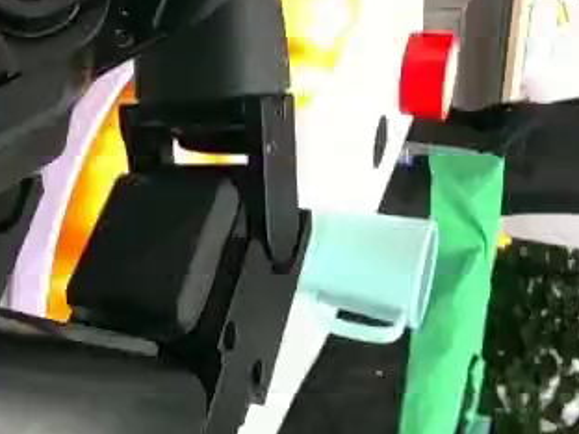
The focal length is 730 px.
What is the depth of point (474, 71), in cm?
198.8
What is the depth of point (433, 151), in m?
1.257
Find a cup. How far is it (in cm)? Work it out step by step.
Location: (373, 268)
Endpoints: (358, 339), (374, 214)
Size in pixels = √((374 − 358)² + (339 − 214)²) = 126 px
Real size ≈ 9.0 cm
Distance from the camera = focal length × real size / size in pixels = 730 × 9.0 / 126 = 52.1 cm
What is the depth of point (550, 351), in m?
4.093
